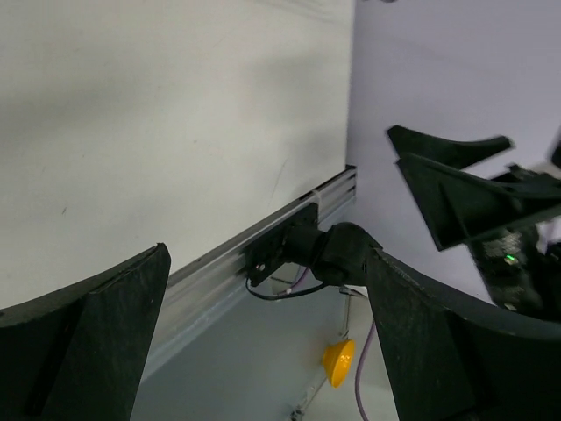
Where along the depth axis is point [250, 83], counting from the camera? Give it in centimeters.
42.1 cm
Can you see whether point [230, 28] or point [508, 121] is farther from the camera?
Point [508, 121]
distance from camera to point [142, 182]? Give it in centimeters.
32.5 cm
How far back from the lens is point [340, 316]? Give it in centimeters.
92.3 cm
Say how far point [167, 187] is from point [250, 83]. Give it in centimeters.
16.9 cm
Estimate the camera's range to point [259, 47]. Give it in centimeters.
41.9 cm
How far would I have to move to get from point [230, 28] to point [508, 121] in a straight line? Give it in centimeters.
48.8 cm
